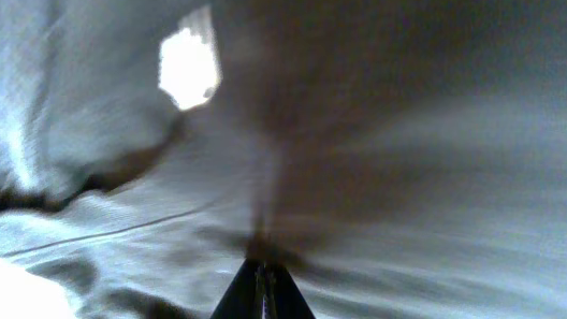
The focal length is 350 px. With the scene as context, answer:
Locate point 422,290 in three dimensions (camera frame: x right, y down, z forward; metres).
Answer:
(0.035, 0.033, 0.090)

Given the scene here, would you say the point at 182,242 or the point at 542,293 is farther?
the point at 182,242

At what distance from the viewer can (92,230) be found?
110 mm

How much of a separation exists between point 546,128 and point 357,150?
0.029 m

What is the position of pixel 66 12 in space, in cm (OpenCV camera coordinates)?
(-4.0, -2.7, 6.1)

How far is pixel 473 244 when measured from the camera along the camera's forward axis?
0.074 metres

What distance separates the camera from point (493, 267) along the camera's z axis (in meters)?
0.078

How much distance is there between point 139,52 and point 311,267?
0.068 meters

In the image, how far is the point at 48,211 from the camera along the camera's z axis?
108 mm

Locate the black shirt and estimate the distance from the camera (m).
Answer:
[405,151], 0.063 m

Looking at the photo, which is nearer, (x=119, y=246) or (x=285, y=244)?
(x=285, y=244)

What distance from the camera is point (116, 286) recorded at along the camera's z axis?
0.141 m

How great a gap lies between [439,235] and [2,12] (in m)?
0.099

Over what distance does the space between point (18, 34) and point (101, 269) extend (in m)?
0.093

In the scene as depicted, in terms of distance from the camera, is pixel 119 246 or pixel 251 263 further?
pixel 119 246

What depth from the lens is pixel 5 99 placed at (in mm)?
80

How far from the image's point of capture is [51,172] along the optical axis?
0.095 m

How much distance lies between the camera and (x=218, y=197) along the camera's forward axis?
85 millimetres
